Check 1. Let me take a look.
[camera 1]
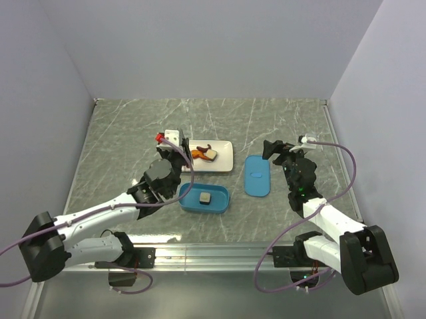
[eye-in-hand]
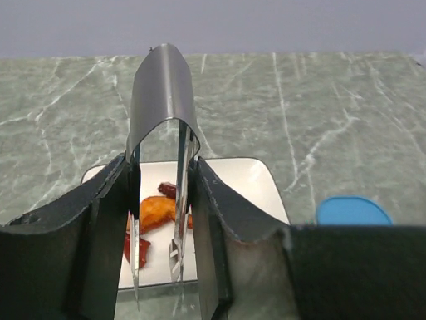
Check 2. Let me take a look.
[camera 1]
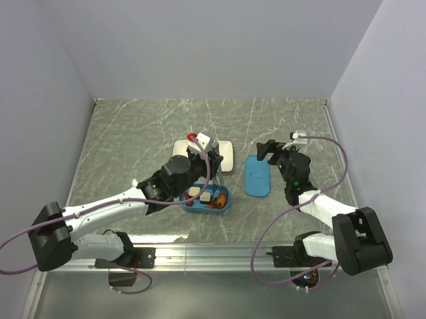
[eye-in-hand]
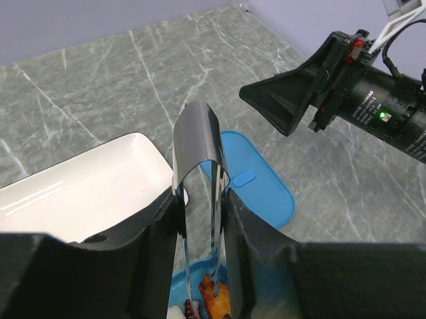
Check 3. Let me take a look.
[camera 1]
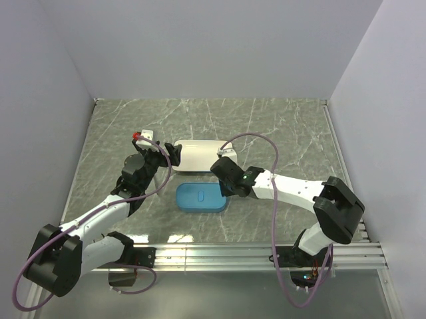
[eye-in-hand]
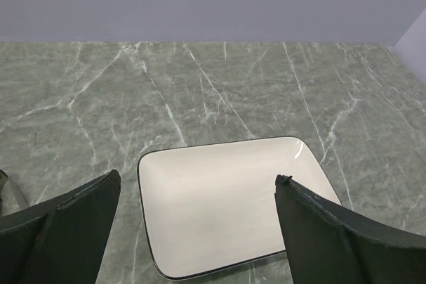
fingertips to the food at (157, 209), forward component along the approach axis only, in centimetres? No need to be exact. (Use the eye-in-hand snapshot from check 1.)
9 cm
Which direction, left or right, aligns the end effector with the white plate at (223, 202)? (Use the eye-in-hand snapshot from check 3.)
right
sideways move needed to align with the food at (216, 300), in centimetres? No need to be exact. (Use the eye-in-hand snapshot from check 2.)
right: 1 cm
